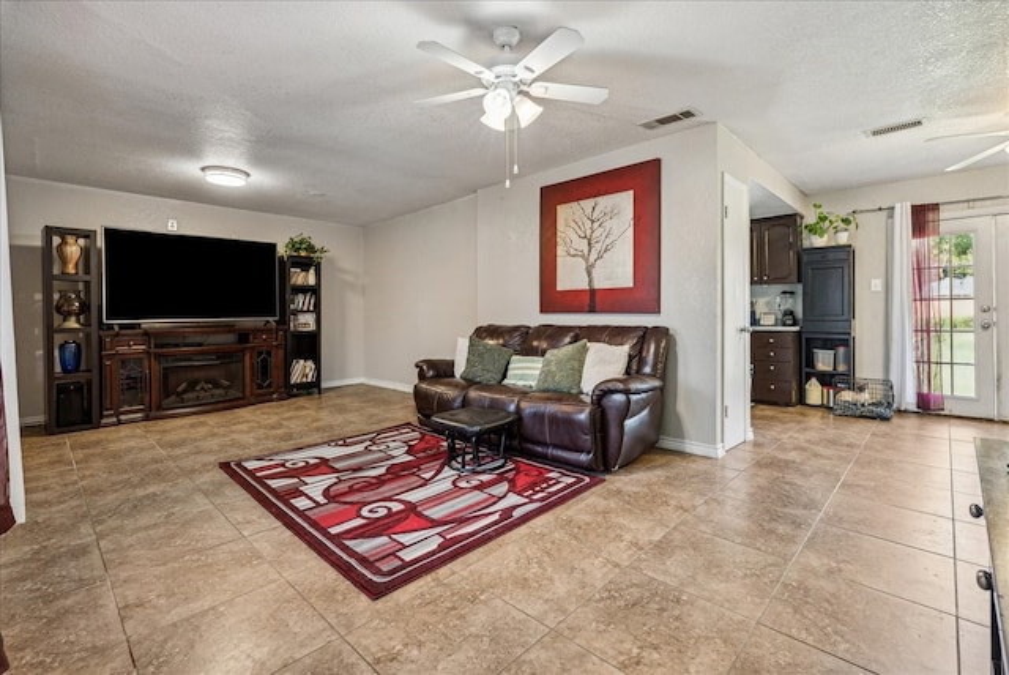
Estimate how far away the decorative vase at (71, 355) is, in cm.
432.4
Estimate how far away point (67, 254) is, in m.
4.379
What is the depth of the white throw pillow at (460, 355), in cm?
431.6
